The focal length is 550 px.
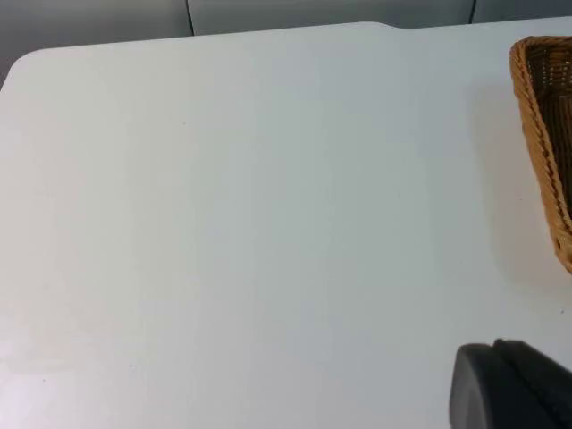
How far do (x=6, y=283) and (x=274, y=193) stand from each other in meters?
0.257

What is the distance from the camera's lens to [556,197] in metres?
0.479

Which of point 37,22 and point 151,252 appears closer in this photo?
point 151,252

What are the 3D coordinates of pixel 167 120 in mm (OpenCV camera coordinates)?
(-139, -119, 628)

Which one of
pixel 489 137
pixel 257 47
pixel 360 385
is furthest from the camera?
pixel 257 47

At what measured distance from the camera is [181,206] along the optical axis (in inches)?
21.21

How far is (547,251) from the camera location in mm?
481

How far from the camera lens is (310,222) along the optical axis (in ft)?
1.692

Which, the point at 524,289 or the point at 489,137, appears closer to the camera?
the point at 524,289

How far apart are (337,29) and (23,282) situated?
19.52 inches

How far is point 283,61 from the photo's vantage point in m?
0.692

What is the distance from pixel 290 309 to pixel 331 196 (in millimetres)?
133

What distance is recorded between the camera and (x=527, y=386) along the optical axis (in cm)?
9.6

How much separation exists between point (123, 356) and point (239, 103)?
32.7 cm

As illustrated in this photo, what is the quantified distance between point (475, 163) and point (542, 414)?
1.643 ft

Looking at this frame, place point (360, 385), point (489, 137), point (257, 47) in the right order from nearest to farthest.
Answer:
point (360, 385)
point (489, 137)
point (257, 47)

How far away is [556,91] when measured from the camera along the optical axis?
1.970ft

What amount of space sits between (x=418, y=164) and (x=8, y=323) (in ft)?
1.332

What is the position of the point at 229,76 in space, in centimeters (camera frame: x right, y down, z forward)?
(-7.4, -18.2, 67.6)

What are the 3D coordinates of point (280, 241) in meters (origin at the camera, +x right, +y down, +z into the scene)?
(-0.009, 0.016, 0.503)

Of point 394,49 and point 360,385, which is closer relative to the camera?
point 360,385

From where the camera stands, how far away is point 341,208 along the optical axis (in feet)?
1.723

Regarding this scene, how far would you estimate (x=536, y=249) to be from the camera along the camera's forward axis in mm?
483
